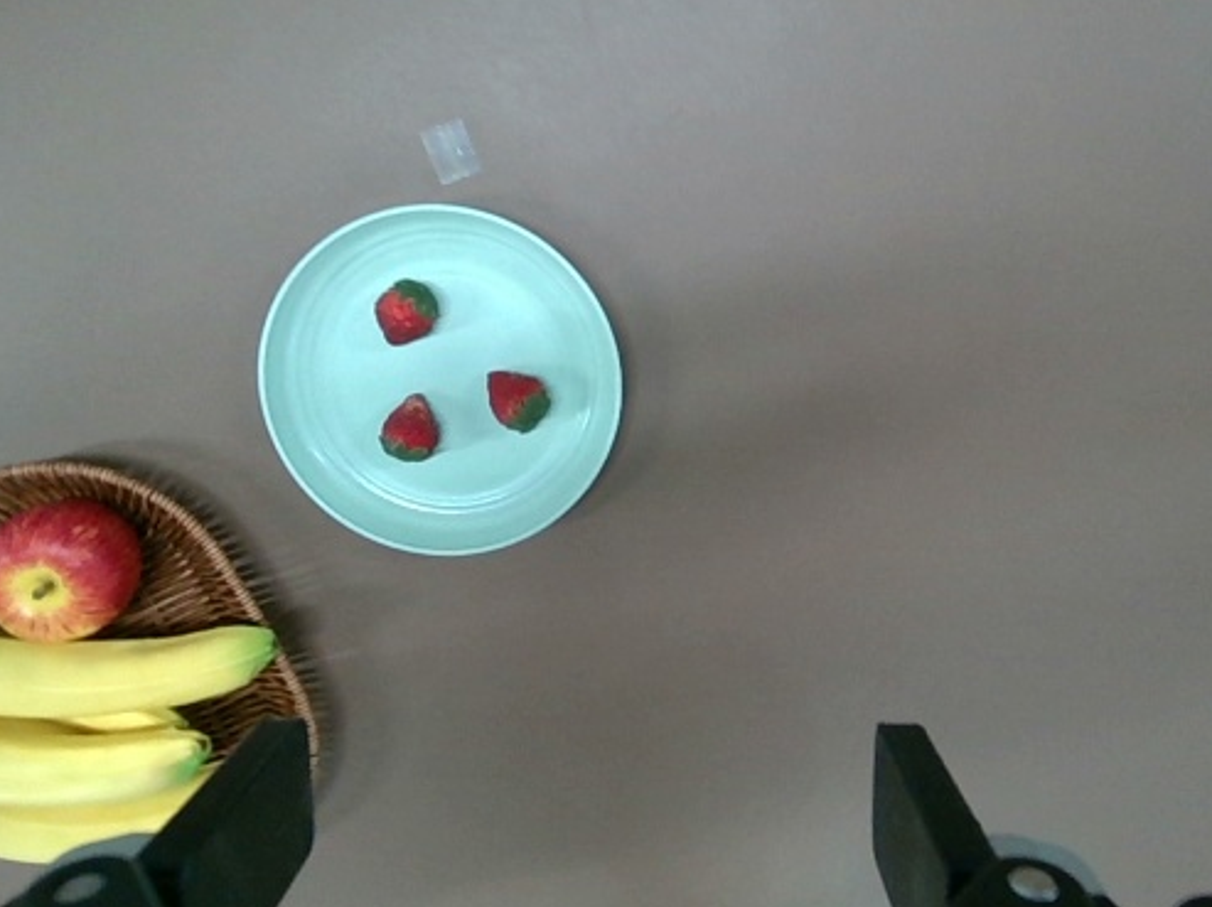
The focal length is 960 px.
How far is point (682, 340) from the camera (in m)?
0.546
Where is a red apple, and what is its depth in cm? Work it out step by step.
Position in the image: (60, 569)
Endpoints: (60, 502), (60, 640)
Size in pixels = 640 - 502 = 138 px
Actual size: about 7.2 cm
Depth = focal length * actual size / size in pixels = 960 * 7.2 / 138 = 50.1 cm
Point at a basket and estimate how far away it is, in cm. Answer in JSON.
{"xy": [234, 569], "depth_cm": 53.0}
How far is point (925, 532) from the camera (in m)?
0.574
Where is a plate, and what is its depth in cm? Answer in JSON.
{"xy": [333, 396], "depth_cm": 53.8}
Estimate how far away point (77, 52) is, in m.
0.502
